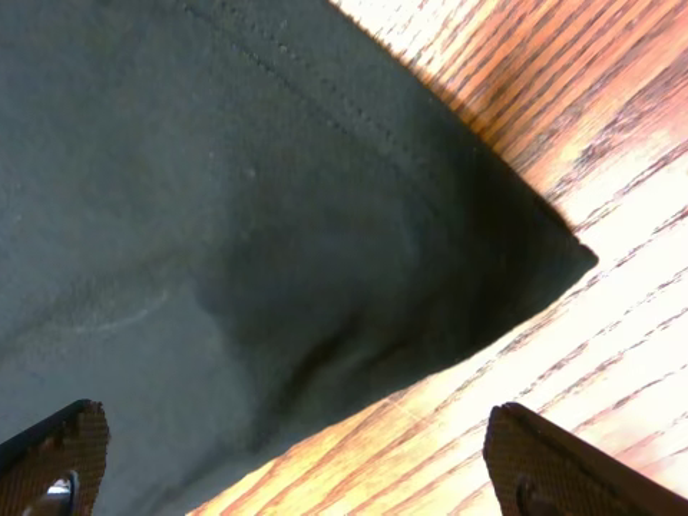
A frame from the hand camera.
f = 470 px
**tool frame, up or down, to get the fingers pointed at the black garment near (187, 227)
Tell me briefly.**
You'd move up.

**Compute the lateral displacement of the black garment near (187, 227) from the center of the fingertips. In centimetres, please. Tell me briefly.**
About 3.0 cm to the left.

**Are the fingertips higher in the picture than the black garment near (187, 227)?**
No.

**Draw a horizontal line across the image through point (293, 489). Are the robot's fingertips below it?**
No.

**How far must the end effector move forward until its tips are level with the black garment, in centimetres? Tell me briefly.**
4.9 cm more.

